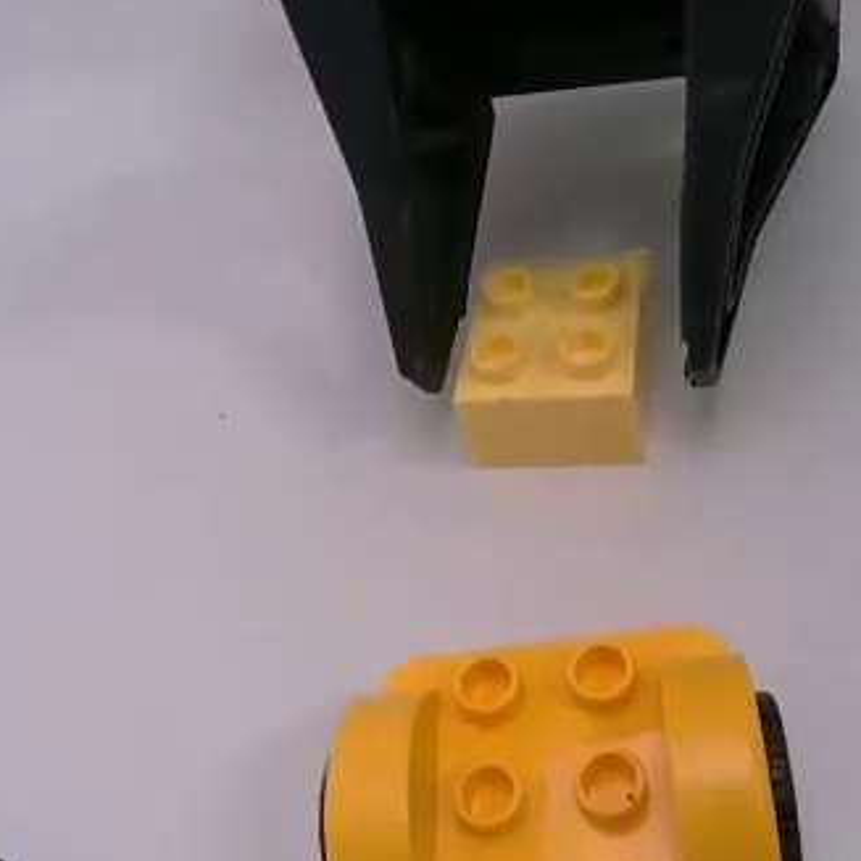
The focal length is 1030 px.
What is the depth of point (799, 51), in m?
0.18
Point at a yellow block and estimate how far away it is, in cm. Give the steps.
Position in the image: (548, 377)
Edge pixels: (550, 261), (550, 464)
Size in the image = 464 - 261 = 203 px
Real size ≈ 3.9 cm
Distance from the camera = focal length × real size / size in the image = 1030 × 3.9 / 203 = 19.8 cm
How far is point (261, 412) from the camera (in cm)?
22.0
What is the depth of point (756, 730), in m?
0.13
